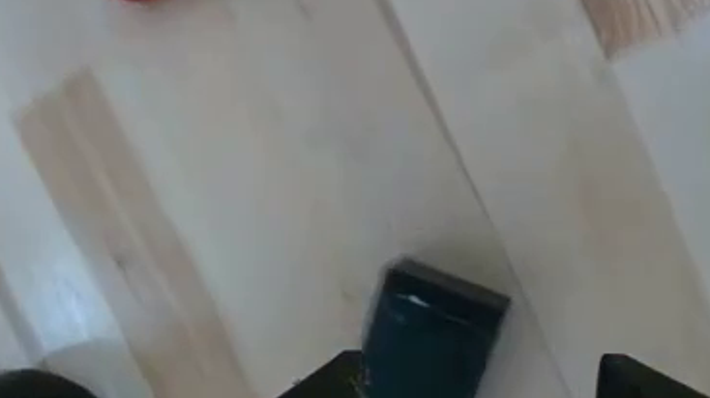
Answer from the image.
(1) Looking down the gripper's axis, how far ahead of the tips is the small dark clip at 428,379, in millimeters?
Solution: Approx. 54 millimeters
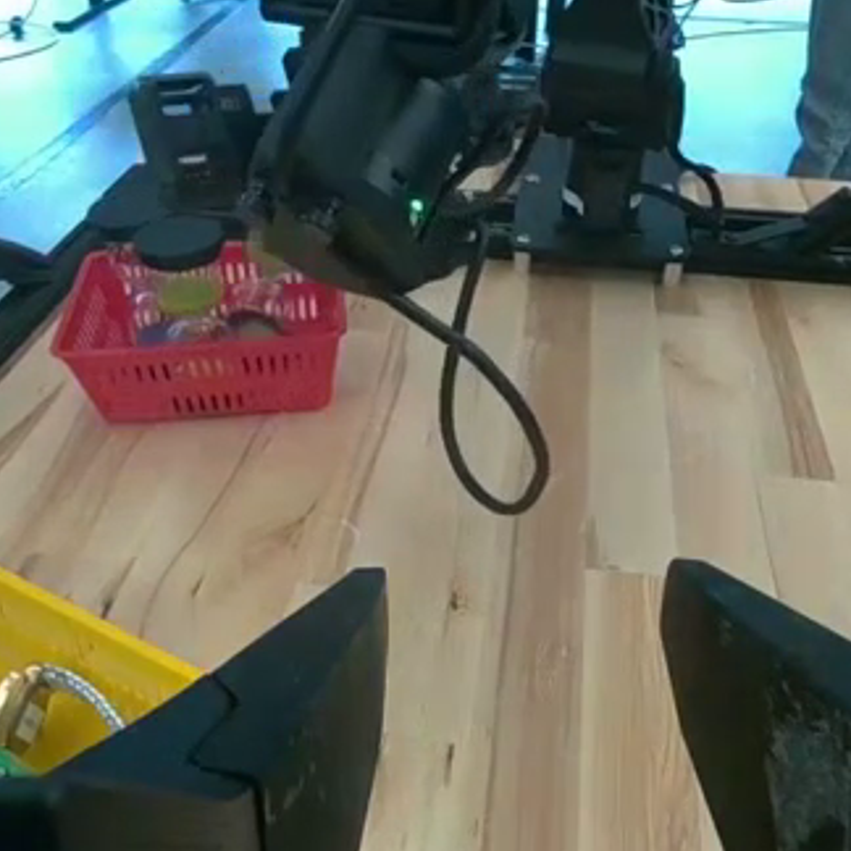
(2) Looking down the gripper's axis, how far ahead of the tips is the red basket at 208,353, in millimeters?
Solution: Approx. 339 millimeters
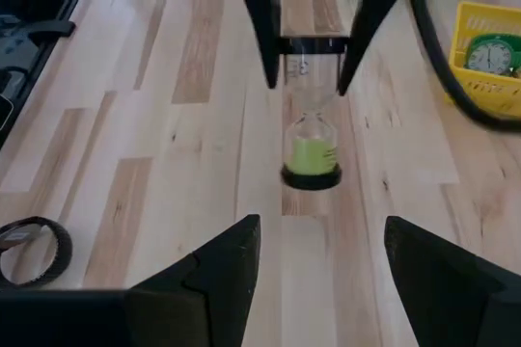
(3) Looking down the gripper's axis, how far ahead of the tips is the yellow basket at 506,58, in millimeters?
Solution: Approx. 252 millimeters
